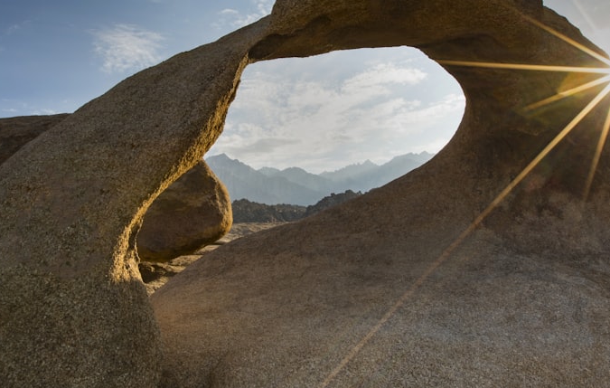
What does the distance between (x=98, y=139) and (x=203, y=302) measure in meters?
1.82

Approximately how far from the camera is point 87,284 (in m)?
2.54

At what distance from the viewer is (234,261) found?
504 centimetres

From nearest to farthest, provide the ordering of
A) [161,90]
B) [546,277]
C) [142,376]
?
[142,376] → [161,90] → [546,277]

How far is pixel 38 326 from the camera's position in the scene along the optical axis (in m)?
2.41

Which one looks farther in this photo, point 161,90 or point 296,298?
point 296,298

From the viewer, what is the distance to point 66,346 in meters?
2.43

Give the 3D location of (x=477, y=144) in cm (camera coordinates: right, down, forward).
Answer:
(204, -60, 534)

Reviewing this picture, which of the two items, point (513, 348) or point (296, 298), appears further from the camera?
point (296, 298)

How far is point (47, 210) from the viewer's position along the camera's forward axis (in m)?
2.65

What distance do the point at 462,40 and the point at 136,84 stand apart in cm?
310

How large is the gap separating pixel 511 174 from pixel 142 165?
3948 mm

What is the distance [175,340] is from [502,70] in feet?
12.9

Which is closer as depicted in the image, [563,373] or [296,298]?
[563,373]

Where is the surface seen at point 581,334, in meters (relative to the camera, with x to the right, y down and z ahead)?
(1.86, 0.93, 3.13)

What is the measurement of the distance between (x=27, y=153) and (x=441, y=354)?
116 inches

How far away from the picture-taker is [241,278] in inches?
180

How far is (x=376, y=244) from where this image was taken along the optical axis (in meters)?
4.75

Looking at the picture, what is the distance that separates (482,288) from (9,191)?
3.41 metres

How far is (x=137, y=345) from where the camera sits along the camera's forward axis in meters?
2.66

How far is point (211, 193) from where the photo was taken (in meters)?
9.05

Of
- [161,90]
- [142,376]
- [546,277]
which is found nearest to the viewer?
[142,376]

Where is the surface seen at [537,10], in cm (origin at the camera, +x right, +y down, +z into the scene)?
(216, -171, 410)
